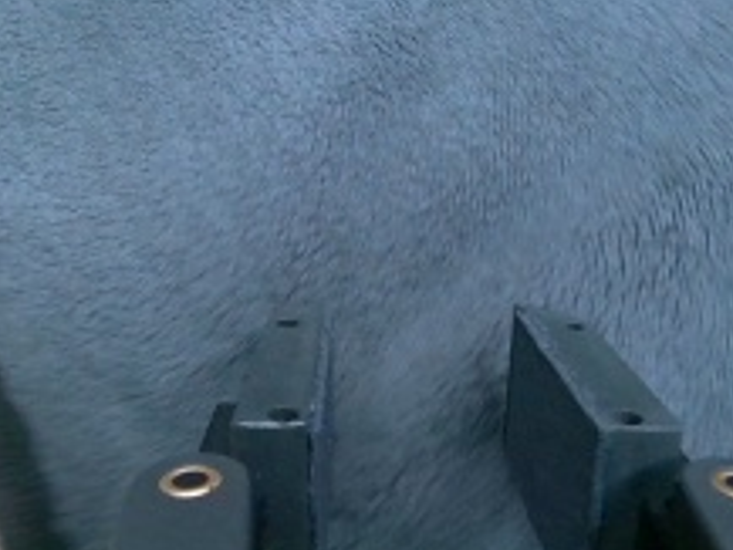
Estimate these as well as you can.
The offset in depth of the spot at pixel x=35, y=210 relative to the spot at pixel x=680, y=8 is -4.9 centimeters.
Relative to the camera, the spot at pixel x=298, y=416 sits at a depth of 7.4 centimeters.
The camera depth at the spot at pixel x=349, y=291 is 11.7 centimeters.
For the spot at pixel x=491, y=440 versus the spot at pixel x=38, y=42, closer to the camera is the spot at pixel x=491, y=440.
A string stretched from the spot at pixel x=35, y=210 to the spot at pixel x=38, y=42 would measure 4.1 centimeters.
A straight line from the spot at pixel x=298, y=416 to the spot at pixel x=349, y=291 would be 4.4 centimeters long.
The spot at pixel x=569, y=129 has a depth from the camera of 14.6 centimeters.
